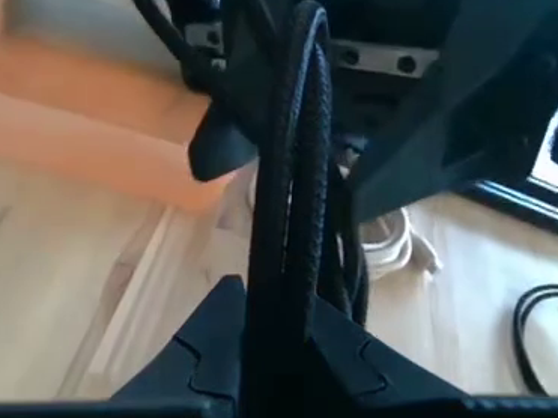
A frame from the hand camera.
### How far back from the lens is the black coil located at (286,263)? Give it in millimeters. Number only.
78

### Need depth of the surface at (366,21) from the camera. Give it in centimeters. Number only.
17.9

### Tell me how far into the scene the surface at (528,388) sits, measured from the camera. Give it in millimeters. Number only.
416

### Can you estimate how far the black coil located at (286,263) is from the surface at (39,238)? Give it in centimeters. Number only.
30.9

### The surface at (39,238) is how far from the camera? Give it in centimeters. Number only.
33.3

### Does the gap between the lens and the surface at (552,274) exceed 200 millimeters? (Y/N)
Y

